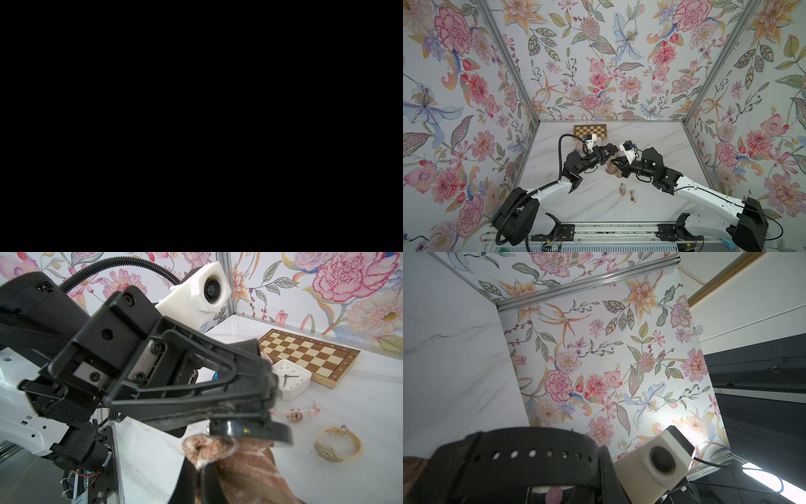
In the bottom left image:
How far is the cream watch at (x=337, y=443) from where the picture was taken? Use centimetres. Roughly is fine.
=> Maybe 27 cm.
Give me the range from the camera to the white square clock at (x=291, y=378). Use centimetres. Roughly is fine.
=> Roughly 36 cm.
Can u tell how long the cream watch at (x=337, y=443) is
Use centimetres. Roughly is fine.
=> 7 cm, roughly.
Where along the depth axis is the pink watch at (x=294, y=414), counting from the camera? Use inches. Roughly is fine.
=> 12 in.
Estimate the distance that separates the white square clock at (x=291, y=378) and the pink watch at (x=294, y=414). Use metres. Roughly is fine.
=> ~0.09 m
